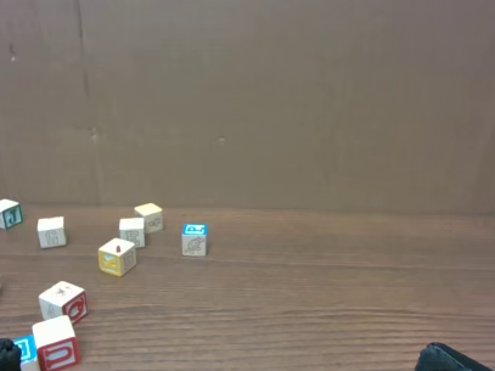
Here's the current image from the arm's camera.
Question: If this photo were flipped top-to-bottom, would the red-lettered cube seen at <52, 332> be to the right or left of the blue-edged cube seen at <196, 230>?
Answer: left

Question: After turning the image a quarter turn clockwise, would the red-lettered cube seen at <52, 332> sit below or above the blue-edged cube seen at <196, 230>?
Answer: above

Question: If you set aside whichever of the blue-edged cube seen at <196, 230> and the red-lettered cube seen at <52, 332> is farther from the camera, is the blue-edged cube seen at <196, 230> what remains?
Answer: no

